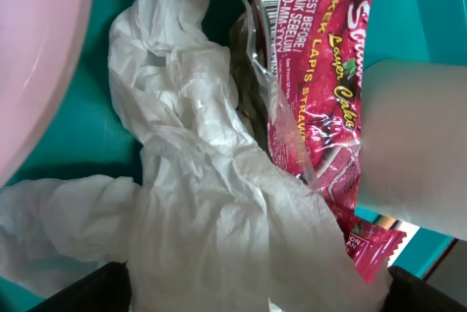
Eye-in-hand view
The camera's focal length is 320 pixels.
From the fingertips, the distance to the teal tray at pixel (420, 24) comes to 0.15 meters.
